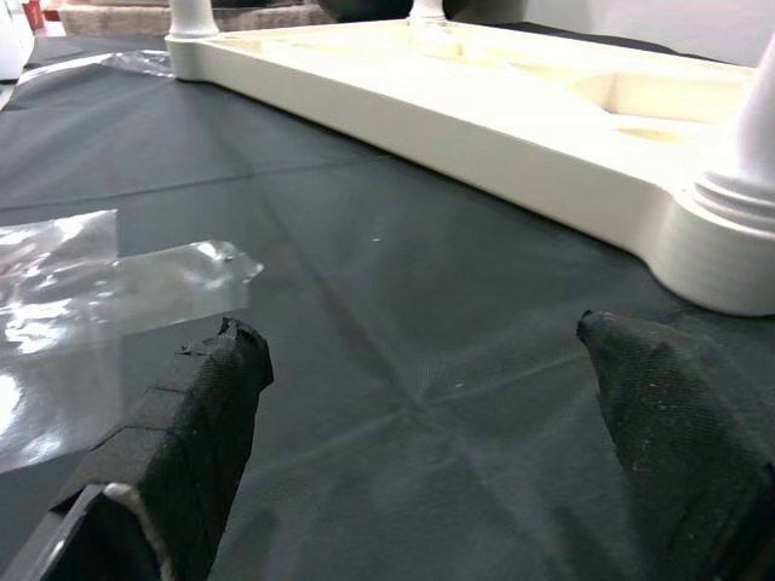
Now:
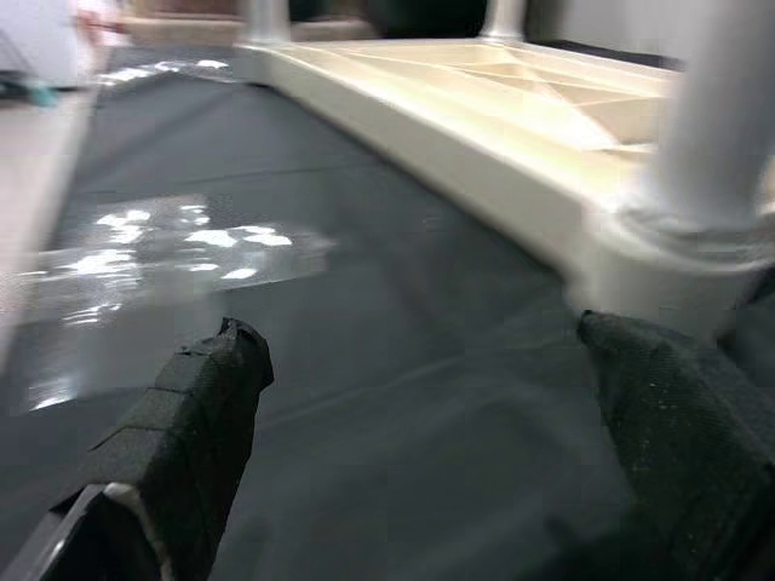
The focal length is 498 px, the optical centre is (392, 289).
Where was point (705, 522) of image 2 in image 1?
on the gripper
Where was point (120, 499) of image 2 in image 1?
on the gripper
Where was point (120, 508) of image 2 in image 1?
on the gripper
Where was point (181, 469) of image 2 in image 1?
on the gripper
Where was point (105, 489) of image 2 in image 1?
on the gripper
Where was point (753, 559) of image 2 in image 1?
on the gripper
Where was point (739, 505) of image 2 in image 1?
on the gripper
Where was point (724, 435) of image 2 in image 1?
on the gripper
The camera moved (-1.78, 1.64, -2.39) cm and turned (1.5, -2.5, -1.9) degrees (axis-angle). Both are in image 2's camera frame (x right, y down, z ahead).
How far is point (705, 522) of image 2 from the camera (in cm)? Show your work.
Same point in image 1: it moves with the camera, so can't triangulate
Estimated depth ≈ 6.7 cm
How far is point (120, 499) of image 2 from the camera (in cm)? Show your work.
Same point in image 1: it moves with the camera, so can't triangulate
Estimated depth ≈ 5.7 cm
